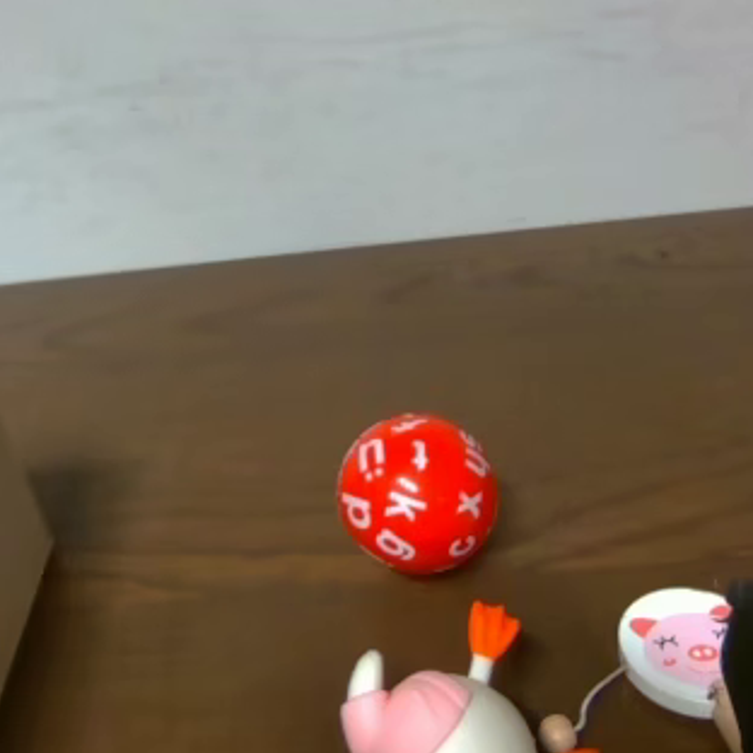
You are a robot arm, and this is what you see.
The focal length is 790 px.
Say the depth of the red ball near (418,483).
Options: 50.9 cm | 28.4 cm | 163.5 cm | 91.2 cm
28.4 cm
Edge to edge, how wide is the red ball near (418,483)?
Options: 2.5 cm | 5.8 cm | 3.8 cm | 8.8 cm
5.8 cm
